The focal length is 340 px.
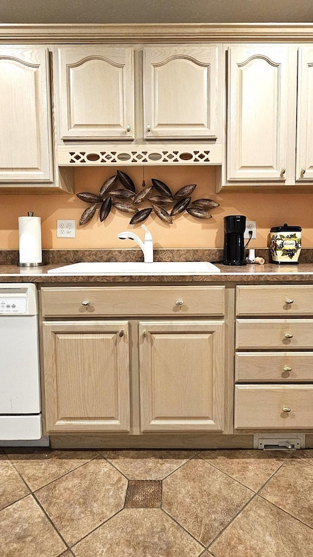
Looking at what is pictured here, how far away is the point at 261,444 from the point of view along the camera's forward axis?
73.6 inches

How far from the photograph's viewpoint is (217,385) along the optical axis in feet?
5.86

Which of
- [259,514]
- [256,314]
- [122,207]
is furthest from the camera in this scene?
[122,207]

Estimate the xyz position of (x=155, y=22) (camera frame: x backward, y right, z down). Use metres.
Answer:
(-2.04, -0.01, -1.60)

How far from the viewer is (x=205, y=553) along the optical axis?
4.25 ft

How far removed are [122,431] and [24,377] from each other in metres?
0.58

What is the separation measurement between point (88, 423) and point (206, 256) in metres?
1.20

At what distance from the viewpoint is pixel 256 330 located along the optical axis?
68.3 inches

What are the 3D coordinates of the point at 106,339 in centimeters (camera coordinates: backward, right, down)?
(-178, -25, 30)

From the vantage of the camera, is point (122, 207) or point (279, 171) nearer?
point (279, 171)

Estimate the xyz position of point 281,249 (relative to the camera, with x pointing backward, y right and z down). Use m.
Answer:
(-2.03, 0.76, -0.18)

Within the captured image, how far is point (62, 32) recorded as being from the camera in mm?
1820

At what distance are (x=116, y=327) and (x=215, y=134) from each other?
119cm

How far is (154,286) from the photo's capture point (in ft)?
5.67

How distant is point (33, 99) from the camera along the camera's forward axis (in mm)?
1891

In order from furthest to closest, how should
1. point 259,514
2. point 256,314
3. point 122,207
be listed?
point 122,207 → point 256,314 → point 259,514

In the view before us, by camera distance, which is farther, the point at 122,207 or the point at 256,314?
the point at 122,207

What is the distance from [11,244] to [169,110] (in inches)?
53.5

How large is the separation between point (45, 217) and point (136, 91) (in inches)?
39.4

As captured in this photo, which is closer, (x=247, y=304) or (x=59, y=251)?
(x=247, y=304)

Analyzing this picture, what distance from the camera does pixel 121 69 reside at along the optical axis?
1844 millimetres

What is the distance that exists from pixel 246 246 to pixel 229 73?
1035 mm

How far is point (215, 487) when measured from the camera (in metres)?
1.61
